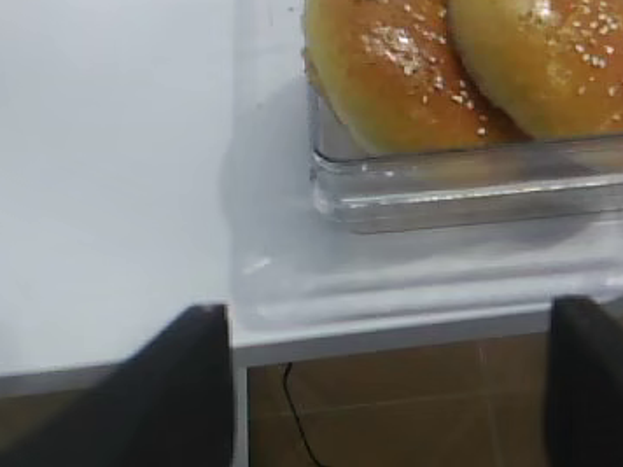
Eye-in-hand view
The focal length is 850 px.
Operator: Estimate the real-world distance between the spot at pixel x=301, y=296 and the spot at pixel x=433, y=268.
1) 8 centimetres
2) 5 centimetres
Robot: 2
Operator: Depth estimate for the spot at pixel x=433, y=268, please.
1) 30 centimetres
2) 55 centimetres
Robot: 1
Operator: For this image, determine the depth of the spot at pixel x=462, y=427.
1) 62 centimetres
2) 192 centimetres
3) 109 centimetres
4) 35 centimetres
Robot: 3
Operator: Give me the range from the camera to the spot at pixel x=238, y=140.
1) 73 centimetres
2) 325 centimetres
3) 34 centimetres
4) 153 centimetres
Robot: 3
